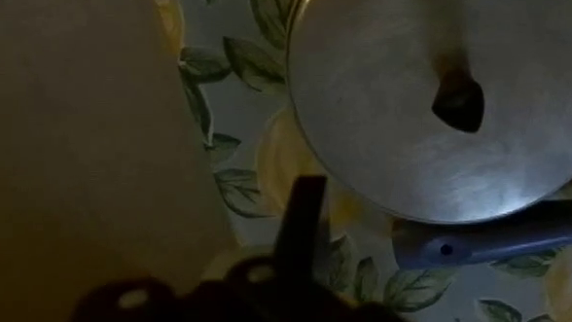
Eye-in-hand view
Question: Compute the depth of the spot at (124,2) in camera coordinates.
Options: 4.9 inches | 21.9 inches | 10.3 inches | 46.5 inches
Answer: 46.5 inches

Question: Compute the depth of the spot at (383,293) in camera coordinates.
Options: 18.1 inches | 8.4 inches | 12.3 inches
Answer: 18.1 inches

Question: Compute the depth of the spot at (380,228) in camera coordinates.
Options: 17.2 inches | 9.6 inches | 5.4 inches
Answer: 17.2 inches

Question: Compute the depth of the spot at (411,234) in camera coordinates.
Options: 6.5 inches | 10.2 inches | 25.2 inches | 16.0 inches
Answer: 16.0 inches

Question: Compute the depth of the spot at (380,162) in camera coordinates.
Options: 29.7 inches | 143.7 inches | 13.5 inches | 65.4 inches
Answer: 13.5 inches

